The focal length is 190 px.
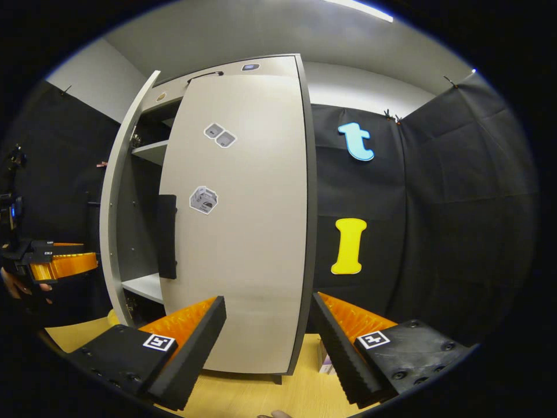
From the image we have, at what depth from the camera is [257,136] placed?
30.3cm

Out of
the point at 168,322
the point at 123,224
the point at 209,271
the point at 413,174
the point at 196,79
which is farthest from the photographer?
the point at 413,174

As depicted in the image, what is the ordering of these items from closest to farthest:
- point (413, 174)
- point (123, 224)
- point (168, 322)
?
point (168, 322) < point (123, 224) < point (413, 174)

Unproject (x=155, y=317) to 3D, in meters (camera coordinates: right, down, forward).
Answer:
(-0.430, 0.438, 0.438)

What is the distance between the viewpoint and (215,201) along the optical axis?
0.950ft

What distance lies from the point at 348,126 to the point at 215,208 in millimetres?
982

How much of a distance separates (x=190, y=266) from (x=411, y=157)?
1.130m

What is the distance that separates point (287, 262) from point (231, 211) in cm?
13.2

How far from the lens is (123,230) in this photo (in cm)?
38.1

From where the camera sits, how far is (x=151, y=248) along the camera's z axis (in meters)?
0.493

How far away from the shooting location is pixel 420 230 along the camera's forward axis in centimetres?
73.8

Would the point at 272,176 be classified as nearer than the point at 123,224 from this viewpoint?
Yes

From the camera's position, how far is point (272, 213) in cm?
29.4

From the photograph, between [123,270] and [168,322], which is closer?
[168,322]

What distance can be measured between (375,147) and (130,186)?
1.140 m

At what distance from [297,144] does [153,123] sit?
0.517m

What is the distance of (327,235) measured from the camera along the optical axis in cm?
88.3

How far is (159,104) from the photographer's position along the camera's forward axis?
381 millimetres

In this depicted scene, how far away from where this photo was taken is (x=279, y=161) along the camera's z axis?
0.992ft

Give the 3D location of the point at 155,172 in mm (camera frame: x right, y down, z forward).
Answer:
(-414, -146, 514)

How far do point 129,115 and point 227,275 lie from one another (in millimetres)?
570

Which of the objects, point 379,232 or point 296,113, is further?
point 379,232

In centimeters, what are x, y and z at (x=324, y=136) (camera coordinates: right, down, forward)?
(26.0, -45.1, 93.0)
